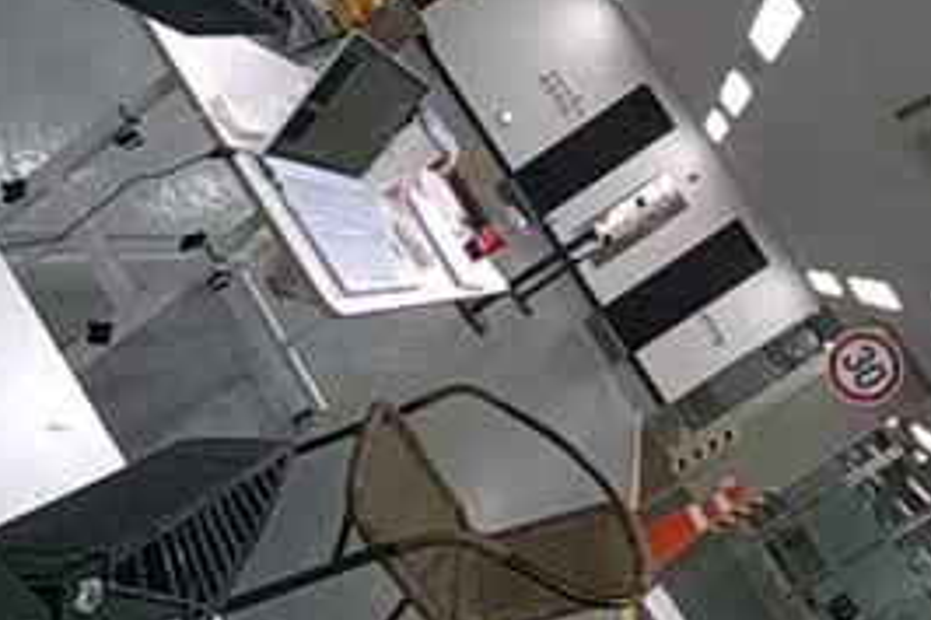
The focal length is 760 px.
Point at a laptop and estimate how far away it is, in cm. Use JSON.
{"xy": [358, 103], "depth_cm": 124.7}
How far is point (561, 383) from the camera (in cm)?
606.0
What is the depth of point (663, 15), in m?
8.048
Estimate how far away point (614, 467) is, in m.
5.897
